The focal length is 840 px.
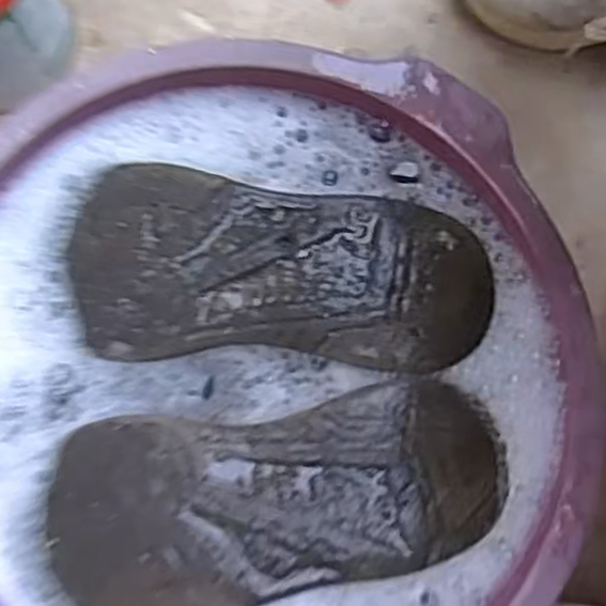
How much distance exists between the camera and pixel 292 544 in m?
0.432

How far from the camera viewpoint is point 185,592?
1.414ft

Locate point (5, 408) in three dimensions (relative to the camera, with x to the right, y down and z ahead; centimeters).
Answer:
(-16.0, 5.7, 44.3)

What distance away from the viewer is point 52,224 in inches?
17.77

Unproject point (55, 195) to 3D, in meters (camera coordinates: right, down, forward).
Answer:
(-0.138, -0.060, 0.452)

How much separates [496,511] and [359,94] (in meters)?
0.230

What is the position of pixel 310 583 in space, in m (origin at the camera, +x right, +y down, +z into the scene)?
(0.002, 0.137, 0.430)

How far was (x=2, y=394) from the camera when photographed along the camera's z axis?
44.3 centimetres

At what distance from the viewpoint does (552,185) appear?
67.6 cm

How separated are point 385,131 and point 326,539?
21.8 cm

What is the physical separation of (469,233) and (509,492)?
135 mm

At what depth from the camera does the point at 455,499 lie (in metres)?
0.443

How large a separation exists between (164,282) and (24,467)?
12.4 cm

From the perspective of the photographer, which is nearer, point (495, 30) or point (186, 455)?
point (186, 455)

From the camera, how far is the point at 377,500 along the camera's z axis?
43.6 centimetres

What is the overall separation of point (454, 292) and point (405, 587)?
6.04 inches

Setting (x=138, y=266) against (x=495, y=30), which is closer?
(x=138, y=266)

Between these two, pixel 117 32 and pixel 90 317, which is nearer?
pixel 90 317

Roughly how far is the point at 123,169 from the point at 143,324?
0.289ft

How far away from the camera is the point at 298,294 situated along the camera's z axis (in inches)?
17.58

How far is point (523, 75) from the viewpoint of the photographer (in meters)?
0.683
